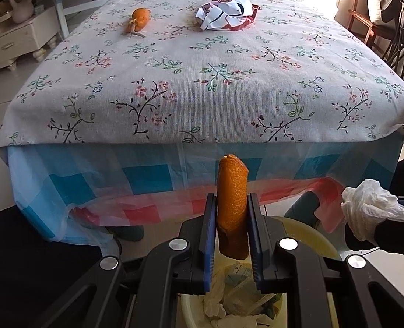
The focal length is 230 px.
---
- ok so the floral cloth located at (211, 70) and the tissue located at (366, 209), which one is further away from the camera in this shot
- The floral cloth
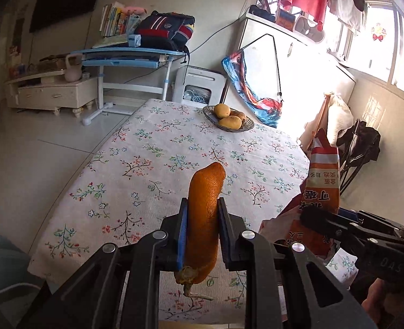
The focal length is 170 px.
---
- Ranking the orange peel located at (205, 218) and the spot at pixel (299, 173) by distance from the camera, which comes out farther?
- The spot at pixel (299, 173)
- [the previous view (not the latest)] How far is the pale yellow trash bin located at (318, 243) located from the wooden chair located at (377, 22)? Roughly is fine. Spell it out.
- One thousand three hundred thirty millimetres
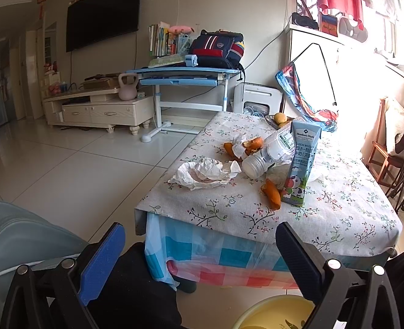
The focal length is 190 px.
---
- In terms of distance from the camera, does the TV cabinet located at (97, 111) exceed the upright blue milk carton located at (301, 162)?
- Yep
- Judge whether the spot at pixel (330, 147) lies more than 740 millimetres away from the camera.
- Nope
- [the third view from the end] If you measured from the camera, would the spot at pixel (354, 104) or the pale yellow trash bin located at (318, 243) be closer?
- The spot at pixel (354, 104)
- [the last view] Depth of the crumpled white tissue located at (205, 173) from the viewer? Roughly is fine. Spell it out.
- Two hundred eighty-three millimetres
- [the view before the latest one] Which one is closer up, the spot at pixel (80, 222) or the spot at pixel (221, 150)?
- The spot at pixel (80, 222)
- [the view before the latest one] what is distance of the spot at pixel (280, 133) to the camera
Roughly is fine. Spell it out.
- Four hundred ninety-nine millimetres
